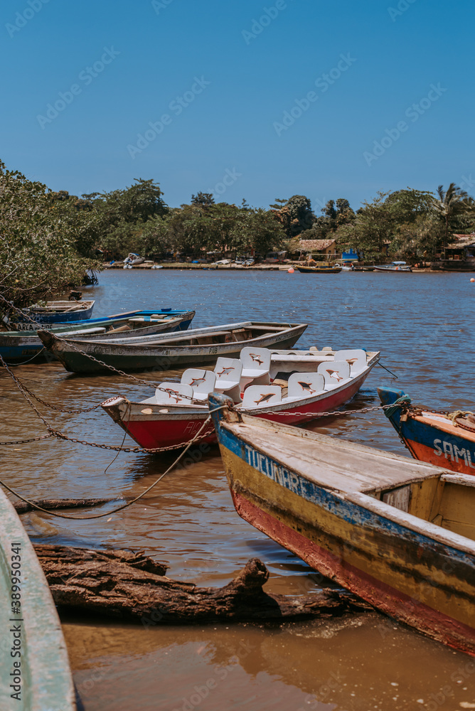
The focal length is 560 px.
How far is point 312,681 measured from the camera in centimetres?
367

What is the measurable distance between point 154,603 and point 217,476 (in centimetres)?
386

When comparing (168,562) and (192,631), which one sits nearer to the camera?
(192,631)

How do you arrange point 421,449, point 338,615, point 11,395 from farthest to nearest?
point 11,395
point 421,449
point 338,615

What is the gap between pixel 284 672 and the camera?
3750 mm

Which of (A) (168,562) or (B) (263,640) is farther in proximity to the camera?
(A) (168,562)

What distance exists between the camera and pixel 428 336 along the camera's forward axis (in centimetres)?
2344

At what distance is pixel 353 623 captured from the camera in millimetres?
4203

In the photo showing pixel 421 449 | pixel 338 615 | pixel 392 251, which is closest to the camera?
pixel 338 615

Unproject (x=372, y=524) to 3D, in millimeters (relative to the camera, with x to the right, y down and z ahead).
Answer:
(952, 1187, 3924)

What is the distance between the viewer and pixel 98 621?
409 centimetres

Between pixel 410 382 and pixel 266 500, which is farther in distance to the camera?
pixel 410 382

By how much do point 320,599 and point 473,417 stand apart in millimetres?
3473

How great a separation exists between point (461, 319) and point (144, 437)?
25891mm

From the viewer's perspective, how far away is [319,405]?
31.1 feet

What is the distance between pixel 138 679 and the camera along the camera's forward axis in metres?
3.65

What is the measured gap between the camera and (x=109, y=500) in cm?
687

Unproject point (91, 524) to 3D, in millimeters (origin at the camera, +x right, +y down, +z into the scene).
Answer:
(-1622, 1875, 6199)

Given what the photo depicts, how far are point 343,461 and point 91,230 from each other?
52.5 m

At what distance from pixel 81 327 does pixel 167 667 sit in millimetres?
14361

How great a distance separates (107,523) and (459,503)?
3.71 meters

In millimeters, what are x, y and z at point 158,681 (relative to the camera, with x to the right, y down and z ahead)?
(-518, 2132, 3650)

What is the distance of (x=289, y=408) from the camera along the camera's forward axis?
856 centimetres
